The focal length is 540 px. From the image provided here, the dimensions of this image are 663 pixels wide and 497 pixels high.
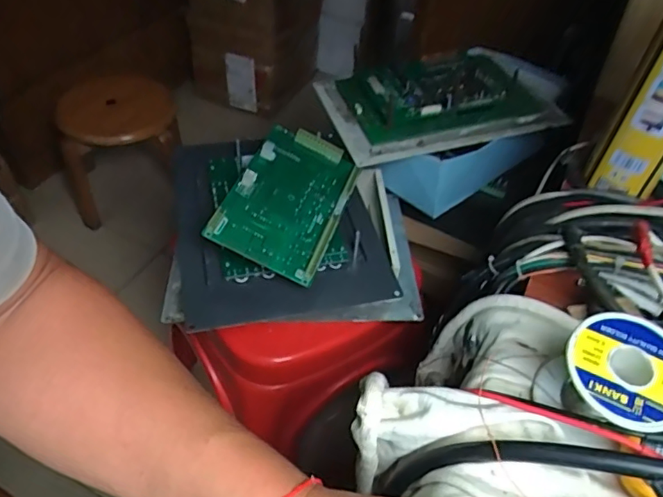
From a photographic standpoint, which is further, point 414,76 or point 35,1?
point 35,1

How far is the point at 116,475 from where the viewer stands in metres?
0.27

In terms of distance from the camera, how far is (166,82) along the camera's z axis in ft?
4.88

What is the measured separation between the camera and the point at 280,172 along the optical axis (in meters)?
0.61

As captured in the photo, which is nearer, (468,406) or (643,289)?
(468,406)

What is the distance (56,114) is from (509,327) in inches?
43.01

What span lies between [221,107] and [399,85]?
0.95 meters

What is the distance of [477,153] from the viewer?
71.0cm

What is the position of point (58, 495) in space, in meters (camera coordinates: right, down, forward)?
(-0.443, 0.402, 0.871)

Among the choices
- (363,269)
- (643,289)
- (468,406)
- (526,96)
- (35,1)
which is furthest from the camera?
(35,1)

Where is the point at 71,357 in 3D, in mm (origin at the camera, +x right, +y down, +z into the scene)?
(-132, 55, 273)

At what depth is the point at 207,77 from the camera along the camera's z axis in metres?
1.52

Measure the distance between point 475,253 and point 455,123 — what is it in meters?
0.20

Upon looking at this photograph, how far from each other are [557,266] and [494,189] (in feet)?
1.19

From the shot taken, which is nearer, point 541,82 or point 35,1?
point 541,82

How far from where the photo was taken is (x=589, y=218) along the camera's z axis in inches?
18.20

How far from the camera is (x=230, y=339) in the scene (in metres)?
0.60

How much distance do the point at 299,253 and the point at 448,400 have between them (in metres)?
0.26

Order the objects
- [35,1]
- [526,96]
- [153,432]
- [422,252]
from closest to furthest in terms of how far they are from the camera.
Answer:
[153,432]
[526,96]
[422,252]
[35,1]

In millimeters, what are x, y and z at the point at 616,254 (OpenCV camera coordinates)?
(227, 5, 428)

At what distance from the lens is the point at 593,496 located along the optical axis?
30.4cm

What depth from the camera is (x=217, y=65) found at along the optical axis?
147.8 cm

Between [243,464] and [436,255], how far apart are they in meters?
0.60
